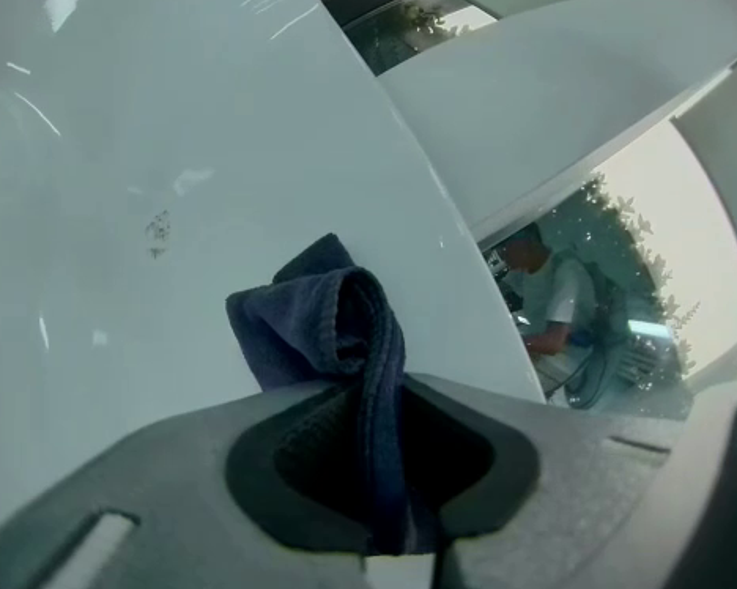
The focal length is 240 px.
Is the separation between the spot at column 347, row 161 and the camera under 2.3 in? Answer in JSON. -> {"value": false}
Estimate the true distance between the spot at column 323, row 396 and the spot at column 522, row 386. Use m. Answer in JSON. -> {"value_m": 0.09}
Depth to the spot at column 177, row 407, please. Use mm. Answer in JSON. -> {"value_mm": 162}
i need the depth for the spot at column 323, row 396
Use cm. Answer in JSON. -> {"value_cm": 9}
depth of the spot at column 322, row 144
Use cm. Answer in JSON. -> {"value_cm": 13}
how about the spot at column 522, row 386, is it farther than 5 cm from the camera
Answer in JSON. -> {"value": true}
